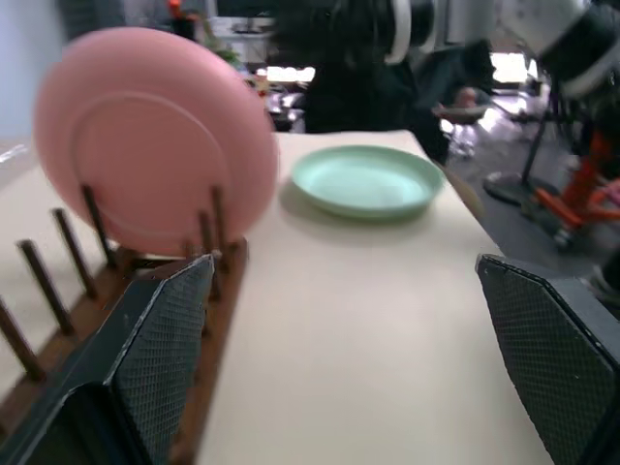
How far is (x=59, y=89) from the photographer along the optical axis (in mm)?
255

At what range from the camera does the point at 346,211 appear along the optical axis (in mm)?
428

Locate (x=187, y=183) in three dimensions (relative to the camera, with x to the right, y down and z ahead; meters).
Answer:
(-0.095, -0.039, 0.297)

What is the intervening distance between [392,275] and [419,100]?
81.8 centimetres

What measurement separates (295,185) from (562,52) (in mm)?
290

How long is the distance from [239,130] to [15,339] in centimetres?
19.3

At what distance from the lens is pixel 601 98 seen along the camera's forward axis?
330mm

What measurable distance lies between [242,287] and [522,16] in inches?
12.99

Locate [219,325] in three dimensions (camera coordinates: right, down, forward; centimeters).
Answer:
(-6.5, 6.6, 27.5)

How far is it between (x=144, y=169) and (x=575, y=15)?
0.365 m

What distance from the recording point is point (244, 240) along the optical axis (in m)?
0.371

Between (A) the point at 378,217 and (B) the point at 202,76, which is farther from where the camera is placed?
(A) the point at 378,217

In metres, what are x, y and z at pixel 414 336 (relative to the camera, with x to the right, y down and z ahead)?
(0.078, 0.076, 0.284)

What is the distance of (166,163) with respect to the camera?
288 mm

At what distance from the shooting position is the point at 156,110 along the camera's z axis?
26.5 centimetres

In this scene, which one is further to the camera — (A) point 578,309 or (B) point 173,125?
(B) point 173,125

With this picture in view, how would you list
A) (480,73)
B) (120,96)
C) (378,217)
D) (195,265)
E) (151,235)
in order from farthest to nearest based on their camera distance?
(480,73), (378,217), (151,235), (120,96), (195,265)

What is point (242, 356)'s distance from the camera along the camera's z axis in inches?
10.51

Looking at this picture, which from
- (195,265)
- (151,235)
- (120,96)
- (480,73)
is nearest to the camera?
(195,265)

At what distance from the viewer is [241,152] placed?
286mm

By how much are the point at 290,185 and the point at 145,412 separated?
45.3 centimetres

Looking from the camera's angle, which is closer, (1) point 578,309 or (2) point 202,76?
(1) point 578,309

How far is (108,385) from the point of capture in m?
0.056
